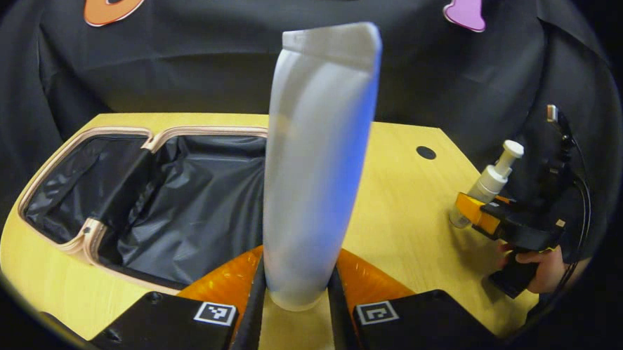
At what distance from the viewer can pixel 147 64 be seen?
0.373 m

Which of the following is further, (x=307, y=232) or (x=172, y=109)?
(x=172, y=109)

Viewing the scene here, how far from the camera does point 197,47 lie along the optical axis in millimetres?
367

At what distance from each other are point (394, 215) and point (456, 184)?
196 mm

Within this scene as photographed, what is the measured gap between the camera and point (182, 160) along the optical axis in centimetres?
35.2

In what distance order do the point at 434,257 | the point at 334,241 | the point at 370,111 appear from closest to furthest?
1. the point at 370,111
2. the point at 334,241
3. the point at 434,257

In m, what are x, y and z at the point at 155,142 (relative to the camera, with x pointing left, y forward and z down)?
(0.257, 0.298, -0.055)

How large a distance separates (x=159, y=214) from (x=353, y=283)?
28.9 centimetres

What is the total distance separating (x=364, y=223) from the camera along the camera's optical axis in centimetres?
32.1

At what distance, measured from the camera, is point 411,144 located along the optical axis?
49.8 cm

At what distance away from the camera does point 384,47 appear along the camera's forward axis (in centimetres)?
39.7

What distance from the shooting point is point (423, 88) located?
47.8cm

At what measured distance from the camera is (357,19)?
13.69 inches

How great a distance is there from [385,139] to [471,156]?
0.362 m

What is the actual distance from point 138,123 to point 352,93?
610 millimetres

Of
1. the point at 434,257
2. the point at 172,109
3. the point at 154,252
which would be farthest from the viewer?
the point at 172,109

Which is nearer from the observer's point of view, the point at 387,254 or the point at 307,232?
the point at 307,232

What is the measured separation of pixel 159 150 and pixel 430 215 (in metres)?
0.474

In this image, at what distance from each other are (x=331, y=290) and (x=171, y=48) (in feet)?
1.883

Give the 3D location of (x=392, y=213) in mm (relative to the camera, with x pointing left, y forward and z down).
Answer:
(-130, 340, 73)

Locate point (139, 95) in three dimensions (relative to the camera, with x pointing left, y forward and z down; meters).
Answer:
(0.465, 0.430, -0.231)

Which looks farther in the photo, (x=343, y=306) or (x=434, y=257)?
(x=434, y=257)

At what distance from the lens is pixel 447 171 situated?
1.443 feet
